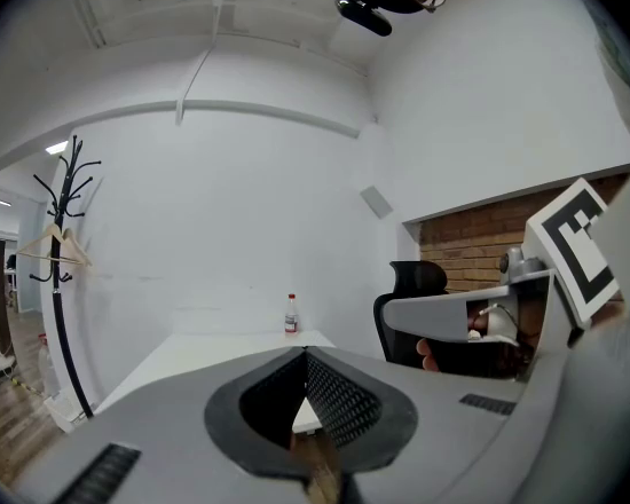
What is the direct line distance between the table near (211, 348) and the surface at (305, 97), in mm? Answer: 1720 millimetres
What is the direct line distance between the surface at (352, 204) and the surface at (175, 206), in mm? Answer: 1099 millimetres
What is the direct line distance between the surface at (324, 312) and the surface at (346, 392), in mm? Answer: 999 millimetres
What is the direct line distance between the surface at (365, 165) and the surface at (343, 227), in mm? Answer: 492 millimetres
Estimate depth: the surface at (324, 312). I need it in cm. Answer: 101.3 centimetres
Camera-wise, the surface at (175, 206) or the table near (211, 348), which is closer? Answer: the table near (211, 348)
